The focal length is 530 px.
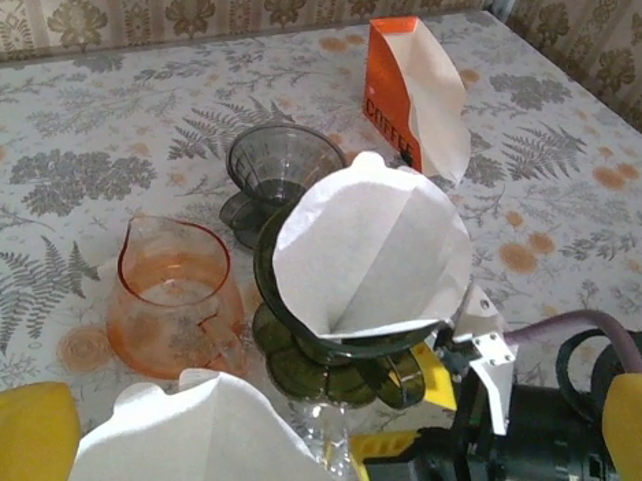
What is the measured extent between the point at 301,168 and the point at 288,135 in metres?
0.033

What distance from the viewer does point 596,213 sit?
609 millimetres

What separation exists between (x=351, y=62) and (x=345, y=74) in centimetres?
3.2

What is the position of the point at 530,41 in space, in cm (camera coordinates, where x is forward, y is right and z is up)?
(93.0, 37.7, 35.9)

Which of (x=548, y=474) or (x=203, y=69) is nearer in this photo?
(x=548, y=474)

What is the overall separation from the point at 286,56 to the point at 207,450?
1.925 feet

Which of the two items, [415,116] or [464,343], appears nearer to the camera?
[464,343]

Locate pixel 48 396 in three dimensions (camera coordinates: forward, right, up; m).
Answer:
(0.088, -0.044, -0.025)

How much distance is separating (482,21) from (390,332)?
784 mm

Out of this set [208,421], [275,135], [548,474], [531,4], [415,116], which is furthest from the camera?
[531,4]

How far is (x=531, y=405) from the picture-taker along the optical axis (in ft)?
1.031

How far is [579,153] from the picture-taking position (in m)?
0.680

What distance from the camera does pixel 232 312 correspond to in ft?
1.475

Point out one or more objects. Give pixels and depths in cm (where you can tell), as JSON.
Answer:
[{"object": "dark dripper", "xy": [312, 351]}, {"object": "orange glass jug", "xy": [170, 298]}, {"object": "white coffee filter", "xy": [360, 250], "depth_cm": 30.1}]

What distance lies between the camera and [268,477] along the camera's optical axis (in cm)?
21.7

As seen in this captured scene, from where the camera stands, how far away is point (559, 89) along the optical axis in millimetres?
777

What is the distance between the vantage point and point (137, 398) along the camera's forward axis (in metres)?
0.198

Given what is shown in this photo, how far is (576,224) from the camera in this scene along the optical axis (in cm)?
59.2
